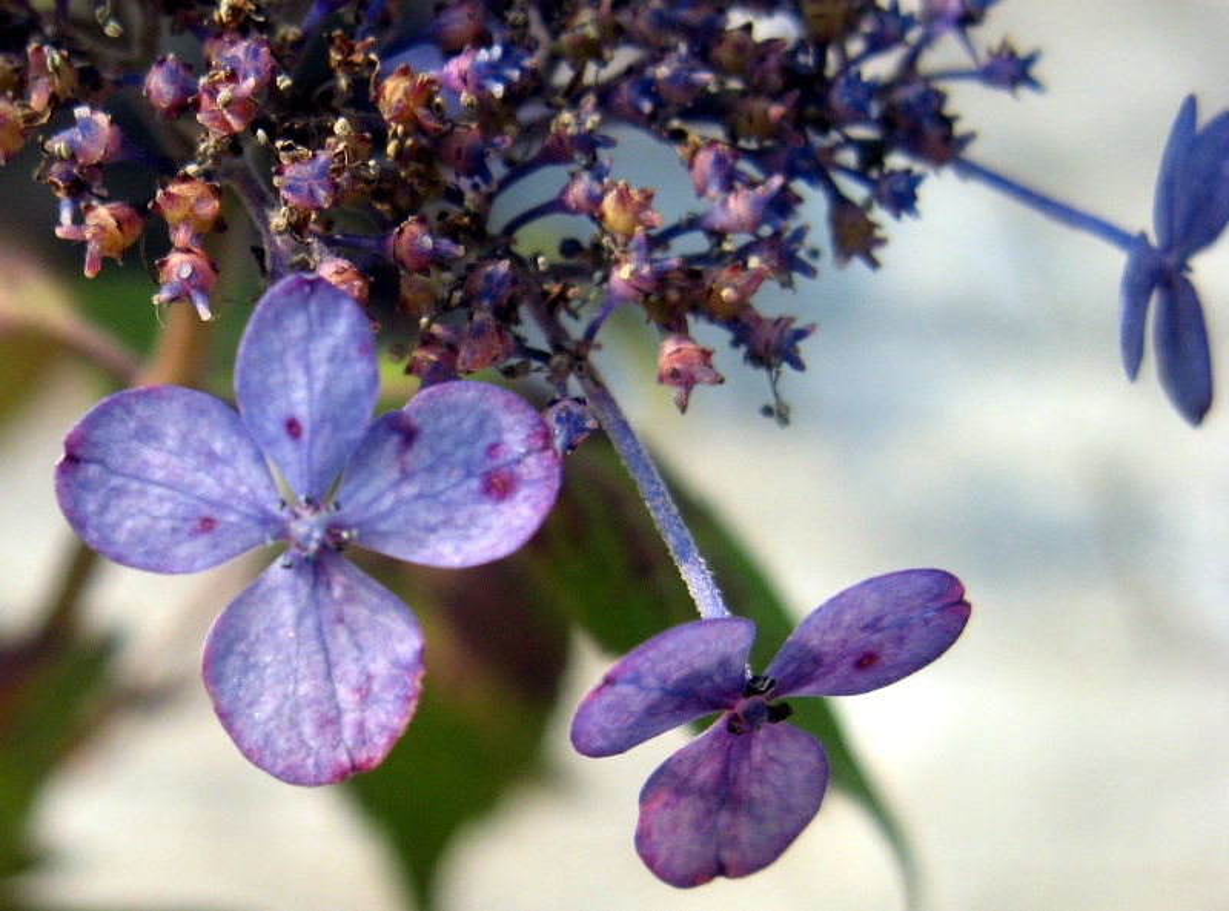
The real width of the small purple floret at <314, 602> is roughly 28 mm.
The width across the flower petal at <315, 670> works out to 14 mm.
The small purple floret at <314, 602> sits 120 mm from the camera.
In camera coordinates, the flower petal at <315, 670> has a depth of 118 mm.
